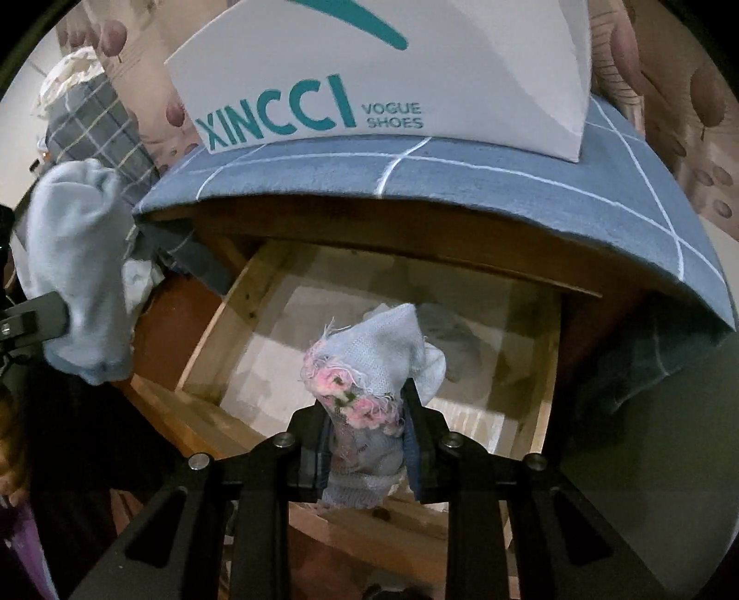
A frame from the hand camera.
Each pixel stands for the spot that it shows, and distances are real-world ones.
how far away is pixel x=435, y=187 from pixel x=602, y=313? ~6.7 in.
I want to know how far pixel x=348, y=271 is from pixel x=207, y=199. ~10.0 in.
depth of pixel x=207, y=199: ~5.7 in.
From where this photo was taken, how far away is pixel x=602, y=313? ~6.2 in.
